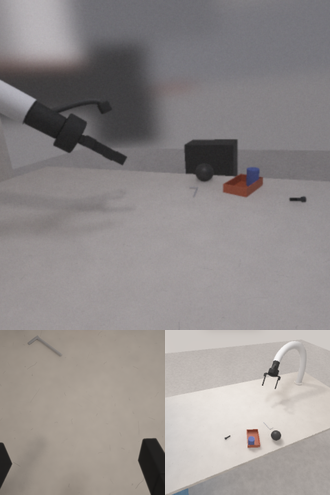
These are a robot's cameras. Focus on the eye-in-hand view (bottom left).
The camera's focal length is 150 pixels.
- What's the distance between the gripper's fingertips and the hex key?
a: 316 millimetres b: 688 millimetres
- a: 316 millimetres
